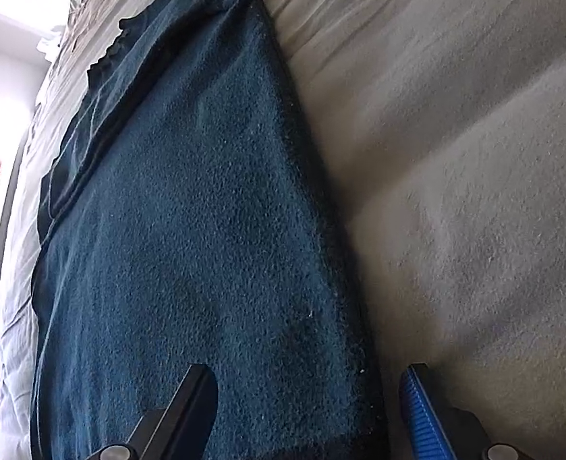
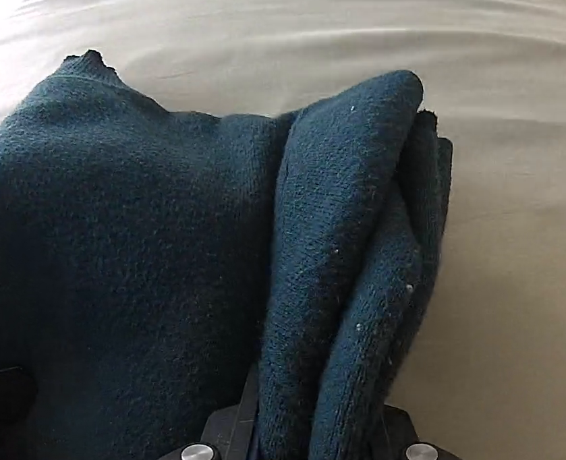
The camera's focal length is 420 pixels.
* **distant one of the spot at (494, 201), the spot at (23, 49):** spot at (23, 49)
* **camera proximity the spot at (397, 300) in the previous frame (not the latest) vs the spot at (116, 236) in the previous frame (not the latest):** spot at (397, 300) in the previous frame (not the latest)
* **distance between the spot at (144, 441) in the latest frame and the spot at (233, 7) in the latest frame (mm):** 435
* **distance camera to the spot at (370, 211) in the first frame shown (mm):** 171
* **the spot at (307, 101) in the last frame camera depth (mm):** 292
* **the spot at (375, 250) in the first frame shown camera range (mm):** 164
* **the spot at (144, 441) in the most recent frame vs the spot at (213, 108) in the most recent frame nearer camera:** spot at (144, 441) in the most recent frame
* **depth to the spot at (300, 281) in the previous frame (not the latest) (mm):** 179
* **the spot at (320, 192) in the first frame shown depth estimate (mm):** 188
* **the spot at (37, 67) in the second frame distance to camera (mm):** 407
